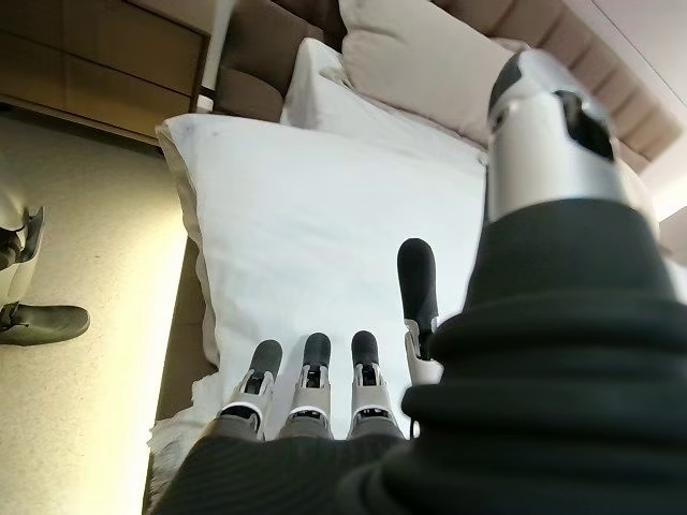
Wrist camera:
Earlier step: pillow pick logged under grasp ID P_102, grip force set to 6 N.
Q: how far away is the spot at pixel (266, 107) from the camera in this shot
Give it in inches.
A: approx. 32.4 inches
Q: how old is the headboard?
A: Can't tell the headboard's age from a photo.
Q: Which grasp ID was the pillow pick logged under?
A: It was logged under P_102.
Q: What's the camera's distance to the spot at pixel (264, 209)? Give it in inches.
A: approx. 11.5 inches
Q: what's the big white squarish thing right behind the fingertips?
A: It's a white pillow.
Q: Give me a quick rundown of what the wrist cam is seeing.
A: The robot's hand, with black-tipped fingers, is in front of a white pillow on a bed with a padded brown headboard. More pillows are behind it, and a drawer unit stands at the upper left. The floor on the left is pale with a bright strip of light along the bed.
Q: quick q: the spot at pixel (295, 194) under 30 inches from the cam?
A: yes
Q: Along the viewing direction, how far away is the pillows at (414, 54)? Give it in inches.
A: approx. 31.6 inches
